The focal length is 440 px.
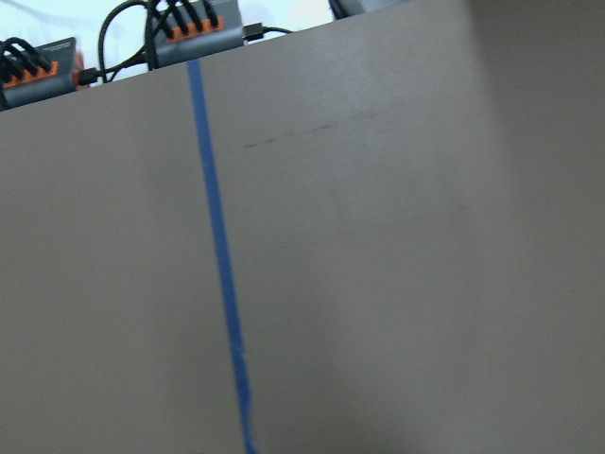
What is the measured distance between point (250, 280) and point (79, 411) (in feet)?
0.53

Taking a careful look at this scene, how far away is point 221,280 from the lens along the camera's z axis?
0.32 m

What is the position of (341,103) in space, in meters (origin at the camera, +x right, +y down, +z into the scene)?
(0.028, -0.090, 0.324)

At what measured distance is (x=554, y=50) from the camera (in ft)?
1.02

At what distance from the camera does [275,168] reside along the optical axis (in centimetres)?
32.5

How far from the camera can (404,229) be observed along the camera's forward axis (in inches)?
12.18

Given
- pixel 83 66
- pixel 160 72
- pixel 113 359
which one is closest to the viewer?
pixel 113 359

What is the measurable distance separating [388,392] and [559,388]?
4.38 inches

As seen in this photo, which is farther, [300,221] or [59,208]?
[59,208]

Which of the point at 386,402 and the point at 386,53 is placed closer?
the point at 386,402

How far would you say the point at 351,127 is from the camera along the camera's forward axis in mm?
321

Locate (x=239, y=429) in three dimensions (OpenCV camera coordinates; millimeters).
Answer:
(-45, 144, 308)

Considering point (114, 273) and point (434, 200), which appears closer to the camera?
point (434, 200)

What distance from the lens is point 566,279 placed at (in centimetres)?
29.3

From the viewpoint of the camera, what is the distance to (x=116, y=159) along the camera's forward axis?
0.34 m

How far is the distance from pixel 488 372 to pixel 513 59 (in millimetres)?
220

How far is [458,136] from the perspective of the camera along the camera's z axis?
12.26 inches

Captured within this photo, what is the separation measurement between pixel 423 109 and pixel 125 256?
247 millimetres

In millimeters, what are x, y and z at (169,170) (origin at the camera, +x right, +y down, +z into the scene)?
(-102, -42, 334)

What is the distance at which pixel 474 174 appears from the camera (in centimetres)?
30.8

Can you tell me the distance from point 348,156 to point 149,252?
165 millimetres

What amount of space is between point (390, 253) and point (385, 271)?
1.4cm

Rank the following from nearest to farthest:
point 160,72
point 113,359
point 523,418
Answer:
point 523,418
point 113,359
point 160,72
